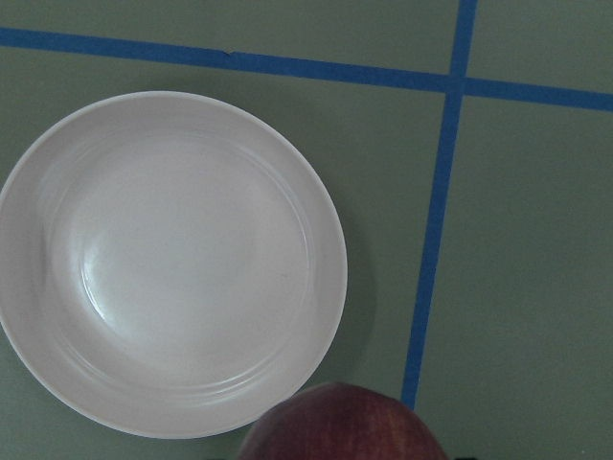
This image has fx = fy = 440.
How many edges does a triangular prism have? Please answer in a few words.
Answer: Nine edges
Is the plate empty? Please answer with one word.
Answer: Yes
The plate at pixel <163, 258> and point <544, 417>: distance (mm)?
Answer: 280 millimeters
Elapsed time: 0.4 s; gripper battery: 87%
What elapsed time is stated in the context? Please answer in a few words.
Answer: 0.4 s
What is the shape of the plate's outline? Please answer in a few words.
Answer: Round
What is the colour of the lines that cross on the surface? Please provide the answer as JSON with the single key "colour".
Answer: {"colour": "blue"}
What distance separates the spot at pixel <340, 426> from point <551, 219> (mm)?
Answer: 205 millimeters
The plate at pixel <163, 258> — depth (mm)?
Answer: 278 millimeters
